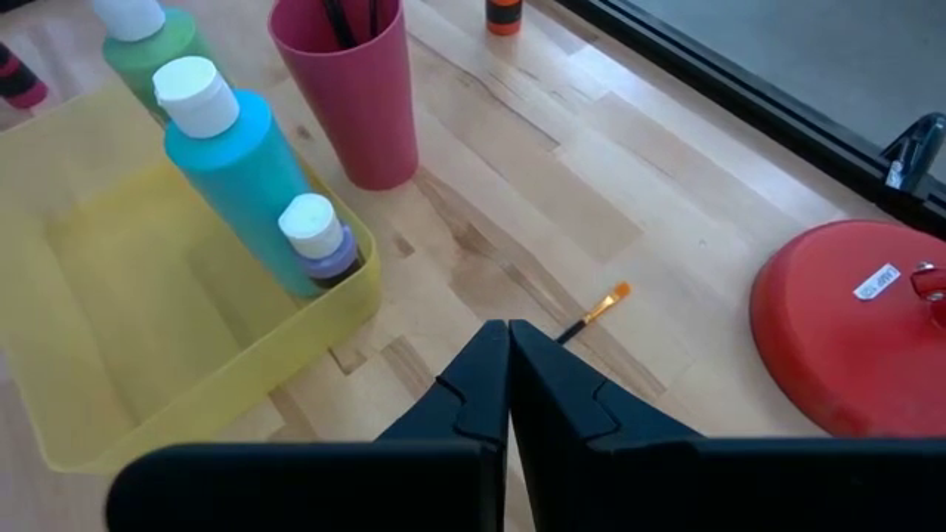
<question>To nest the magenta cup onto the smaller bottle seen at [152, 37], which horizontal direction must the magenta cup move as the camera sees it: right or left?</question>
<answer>Left</answer>
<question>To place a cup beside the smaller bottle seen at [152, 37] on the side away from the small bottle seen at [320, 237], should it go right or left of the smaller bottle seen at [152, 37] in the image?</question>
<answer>Left</answer>
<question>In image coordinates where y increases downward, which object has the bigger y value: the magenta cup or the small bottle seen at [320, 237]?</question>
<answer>The small bottle</answer>
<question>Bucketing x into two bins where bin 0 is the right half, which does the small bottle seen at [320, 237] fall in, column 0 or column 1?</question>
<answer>Column 1</answer>
